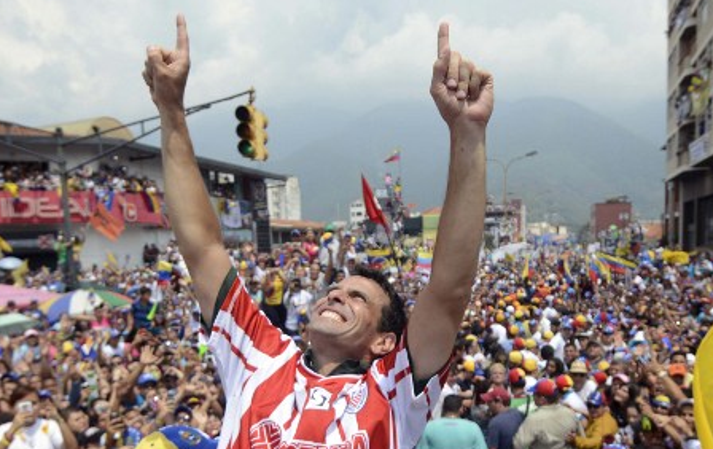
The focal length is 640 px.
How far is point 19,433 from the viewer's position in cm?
542

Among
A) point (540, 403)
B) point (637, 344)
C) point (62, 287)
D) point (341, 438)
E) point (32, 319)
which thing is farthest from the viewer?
point (62, 287)

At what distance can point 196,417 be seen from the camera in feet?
21.6

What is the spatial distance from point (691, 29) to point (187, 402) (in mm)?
41435

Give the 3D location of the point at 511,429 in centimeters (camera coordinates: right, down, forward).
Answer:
(162, 216, 675)

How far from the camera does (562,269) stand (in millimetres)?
26965

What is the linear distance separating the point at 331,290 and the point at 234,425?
564 mm

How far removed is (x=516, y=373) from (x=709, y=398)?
4927 millimetres

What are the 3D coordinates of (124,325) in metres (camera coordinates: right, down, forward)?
(-5.93, 2.58, 15.82)

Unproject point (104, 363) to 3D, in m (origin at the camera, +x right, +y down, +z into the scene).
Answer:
(-4.68, 2.58, 11.38)

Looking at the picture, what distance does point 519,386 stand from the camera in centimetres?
803

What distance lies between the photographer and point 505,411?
7.05 metres

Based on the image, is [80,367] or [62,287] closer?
[80,367]

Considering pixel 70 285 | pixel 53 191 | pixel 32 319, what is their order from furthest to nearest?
pixel 53 191 > pixel 70 285 > pixel 32 319

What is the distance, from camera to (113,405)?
25.9 ft

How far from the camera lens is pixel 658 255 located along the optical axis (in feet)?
99.0

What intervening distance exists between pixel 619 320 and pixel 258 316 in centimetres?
1507

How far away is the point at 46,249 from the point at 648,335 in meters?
30.7

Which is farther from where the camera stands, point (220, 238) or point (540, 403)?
point (540, 403)

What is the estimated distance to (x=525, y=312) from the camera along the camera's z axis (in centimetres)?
1644

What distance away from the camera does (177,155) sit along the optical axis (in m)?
2.06

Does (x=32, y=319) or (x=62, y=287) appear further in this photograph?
(x=62, y=287)

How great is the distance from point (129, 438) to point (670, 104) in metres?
47.4
